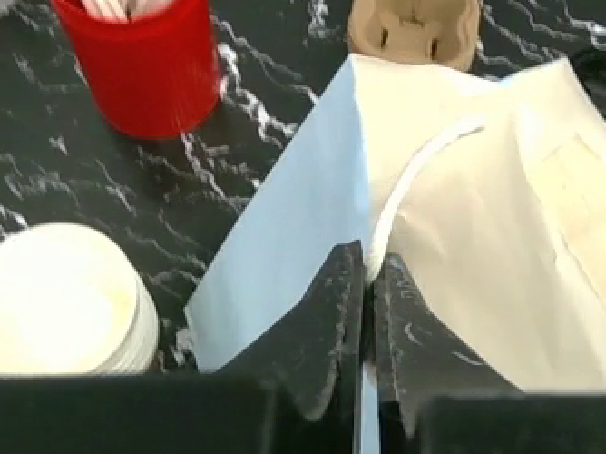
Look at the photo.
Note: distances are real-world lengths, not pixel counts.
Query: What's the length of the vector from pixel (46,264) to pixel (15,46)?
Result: 31.1 cm
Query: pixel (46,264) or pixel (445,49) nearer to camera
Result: pixel (46,264)
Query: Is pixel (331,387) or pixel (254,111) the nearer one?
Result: pixel (331,387)
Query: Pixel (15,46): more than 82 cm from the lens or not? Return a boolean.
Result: false
